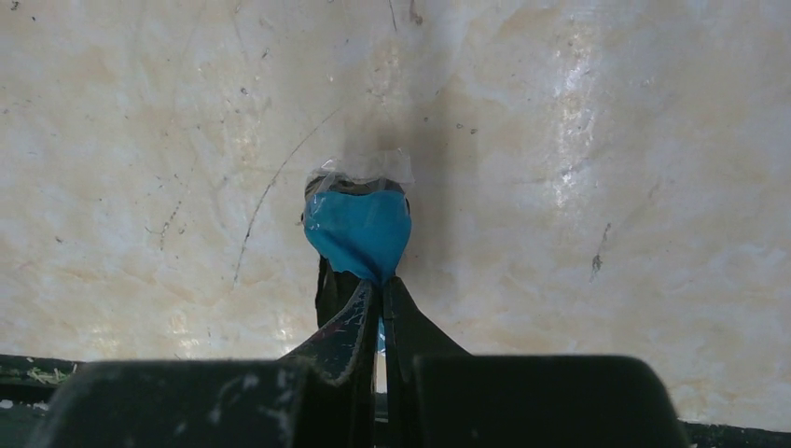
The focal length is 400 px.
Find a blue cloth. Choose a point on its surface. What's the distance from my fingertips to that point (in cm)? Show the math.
Where the fingertips would meet: pixel (385, 282), depth ≈ 14.9 cm
Blue cloth: pixel (358, 226), depth ≈ 13.0 cm
Ahead = object depth - fingertip depth = 13.0 - 14.9 = -1.9 cm
Right of the fingertips ≈ -0.8 cm
Down from the fingertips ≈ -2.1 cm
Distance = √(ahead² + right² + down²) = √((-1.9)² + (-0.8)² + (-2.1)²) = 2.9 cm
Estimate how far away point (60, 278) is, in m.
0.221
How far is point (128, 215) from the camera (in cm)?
19.6
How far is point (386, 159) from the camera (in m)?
0.164
